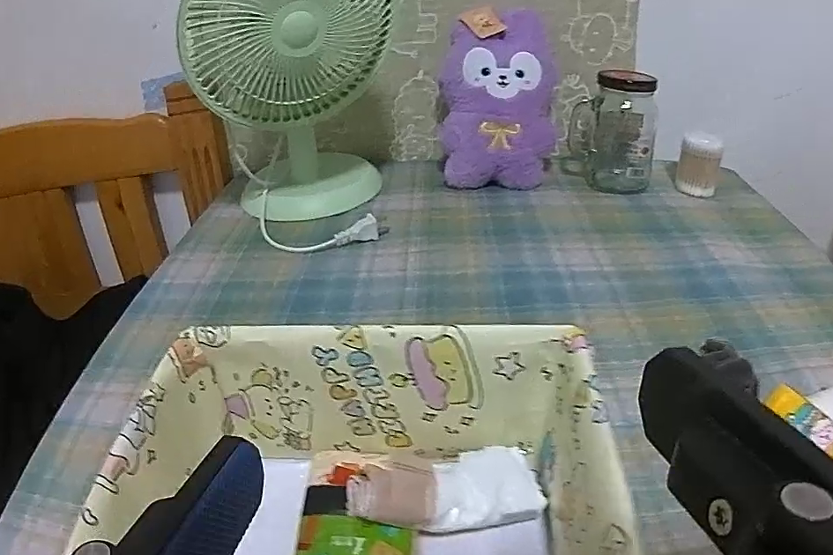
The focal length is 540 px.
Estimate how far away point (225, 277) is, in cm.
46.1
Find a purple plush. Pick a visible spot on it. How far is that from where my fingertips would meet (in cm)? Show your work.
Where the fingertips would meet: pixel (482, 429), depth ≈ 13.1 cm
Purple plush: pixel (500, 82), depth ≈ 58.7 cm
Ahead = object depth - fingertip depth = 58.7 - 13.1 = 45.6 cm
Right of the fingertips ≈ 1.9 cm
Down from the fingertips ≈ -26.9 cm
Straight-line distance = sqrt(ahead^2 + right^2 + down^2) = sqrt(45.6^2 + 1.9^2 + (-26.9)^2) = 53.0 cm
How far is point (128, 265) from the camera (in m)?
0.731
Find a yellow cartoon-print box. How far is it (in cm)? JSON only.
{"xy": [372, 388], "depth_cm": 25.3}
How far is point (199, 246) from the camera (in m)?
0.514
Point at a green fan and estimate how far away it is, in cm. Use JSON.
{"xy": [289, 10], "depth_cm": 41.3}
